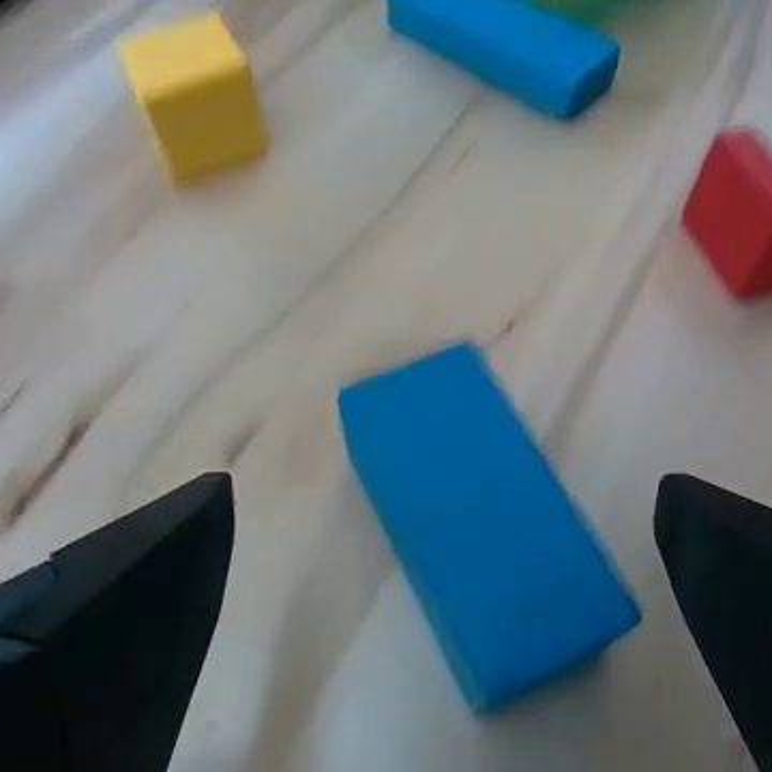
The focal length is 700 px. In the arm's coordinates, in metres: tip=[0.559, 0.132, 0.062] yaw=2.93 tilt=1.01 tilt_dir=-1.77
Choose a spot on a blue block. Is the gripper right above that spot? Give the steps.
Blue block: pixel (522, 597)
Spot straight below the gripper: (445, 540)
Gap right in the picture: about 0.012 m
Gap up in the picture: about -0.009 m
Picture right, in the arm's axes = (cos(yaw), sin(yaw)) = (cos(2.93), sin(2.93)) = (-0.978, 0.210)
Picture up, in the arm's axes = (-sin(yaw), cos(yaw)) = (-0.210, -0.978)
Move = gap right * picture right + gap up * picture up = 0.012 * (-0.978, 0.210) + (-0.009) * (-0.210, -0.978) = (-0.010, 0.011) m
New position = tip + move = (0.559, 0.132) + (-0.010, 0.011) = (0.549, 0.143) m
Length of the move = sqrt((-0.010)^2 + 0.011^2) = 0.015 m
Lined up (within 0.02 m)? 0.015 < 0.02, so yes
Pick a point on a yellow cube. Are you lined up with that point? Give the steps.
Yellow cube: pixel (185, 61)
Spot straight below the gripper: (445, 540)
Gap right in the picture: about -0.062 m
Gap up in the picture: about 0.130 m
Picture right, in the arm's axes = (cos(yaw), sin(yaw)) = (cos(2.93), sin(2.93)) = (-0.978, 0.210)
Picture up, in the arm's axes = (-sin(yaw), cos(yaw)) = (-0.210, -0.978)
Move = gap right * picture right + gap up * picture up = -0.062 * (-0.978, 0.210) + 0.130 * (-0.210, -0.978) = (0.033, -0.140) m
New position = tip + move = (0.559, 0.132) + (0.033, -0.140) = (0.592, -0.008) m
Length of the move = sqrt(0.033^2 + (-0.140)^2) = 0.144 m
Lined up (within 0.02 m)? 0.144 >= 0.02, so no
